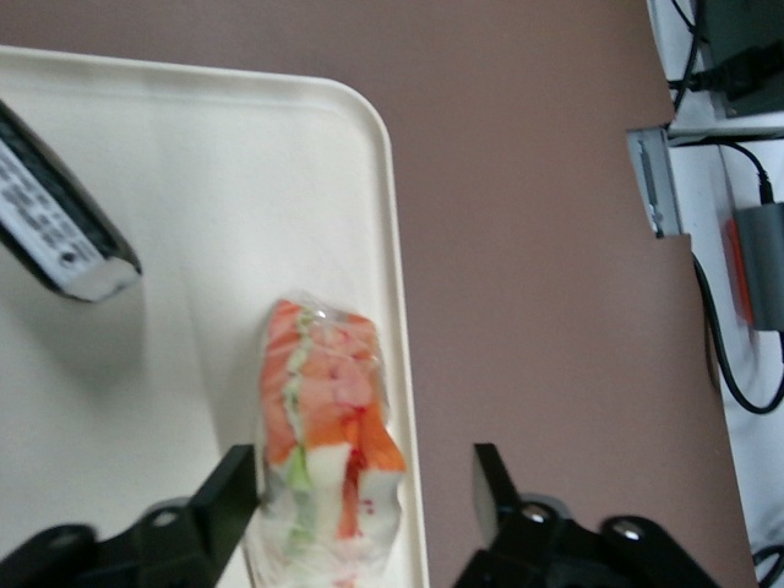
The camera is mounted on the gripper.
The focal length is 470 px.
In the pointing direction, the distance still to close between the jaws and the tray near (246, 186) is 87 millimeters.
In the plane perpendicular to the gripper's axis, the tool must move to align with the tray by 64 millimeters left and 96 millimeters up.
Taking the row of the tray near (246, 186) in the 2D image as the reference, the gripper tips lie below it.
